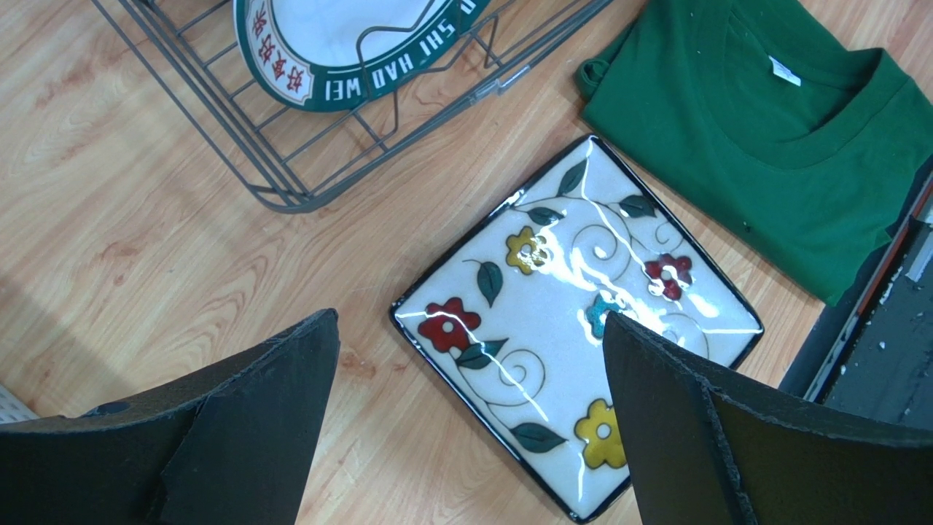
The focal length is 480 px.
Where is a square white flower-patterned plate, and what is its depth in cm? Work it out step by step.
Position in the image: (581, 250)
Edge pixels: (482, 420), (687, 233)
Size in the image = √((687 - 482)² + (420 - 233)²) = 277 px
Actual size ≈ 21.2 cm
Depth = focal length × actual size / size in the image = 480 × 21.2 / 277 = 36.7 cm
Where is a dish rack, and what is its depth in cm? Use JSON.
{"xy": [296, 154], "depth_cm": 34.8}
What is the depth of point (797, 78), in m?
0.385
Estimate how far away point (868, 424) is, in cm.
7.0
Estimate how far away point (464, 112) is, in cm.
37.2
